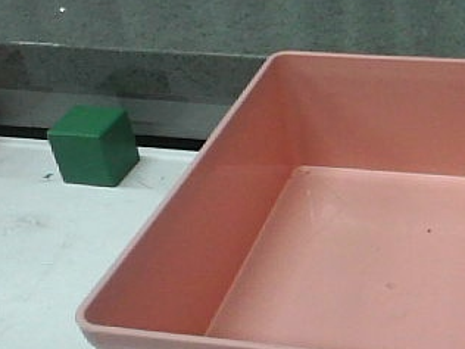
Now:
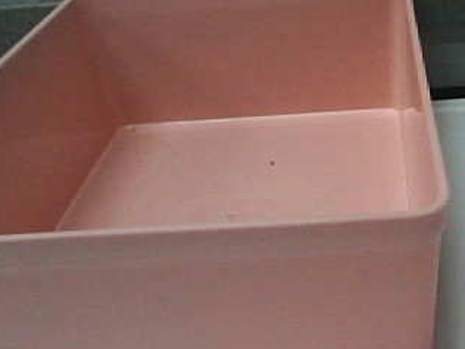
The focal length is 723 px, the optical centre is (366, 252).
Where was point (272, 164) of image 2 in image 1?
[429, 230]
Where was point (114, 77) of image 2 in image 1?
[297, 125]
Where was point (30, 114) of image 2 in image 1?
[233, 173]
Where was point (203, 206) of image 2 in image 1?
[365, 268]
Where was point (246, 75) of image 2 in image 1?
[415, 138]
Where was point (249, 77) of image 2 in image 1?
[417, 140]
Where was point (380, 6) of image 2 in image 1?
out of view
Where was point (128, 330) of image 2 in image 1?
out of view
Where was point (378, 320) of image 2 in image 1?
out of view
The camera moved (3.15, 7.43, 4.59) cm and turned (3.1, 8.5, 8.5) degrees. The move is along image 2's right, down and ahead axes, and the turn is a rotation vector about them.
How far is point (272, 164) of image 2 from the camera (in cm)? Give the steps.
Match in image 1: (429, 230)
Lens distortion: small
Without the rotation = (429, 230) rotated by (-3.1, -8.5, -8.5) degrees = (321, 268)
Disparity in y = 268 − 164 = 104 px
Pixels from centre = 268 − 252 = 16 px
Depth = (focal length × move down − pixels from centre × move ahead) / disparity = (723 × 7.43 − 16 × 4.59) / 104 = (5371.89 − 73.44) / 104 = 5298.45 / 104 = 50.9 cm
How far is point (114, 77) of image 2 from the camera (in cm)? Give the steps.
Match in image 1: (297, 125)
Lens distortion: small
Without the rotation = (297, 125) rotated by (-3.1, -8.5, -8.5) degrees = (172, 182)
Disparity in y = 182 − 77 = 105 px
Pixels from centre = 182 − 252 = -70 px
Depth = (focal length × move down − pixels from centre × move ahead) / disparity = (723 × 7.43 − (-70) × 4.59) / 105 = (5371.89 − (-321.3)) / 105 = 5693.19 / 105 = 54.2 cm
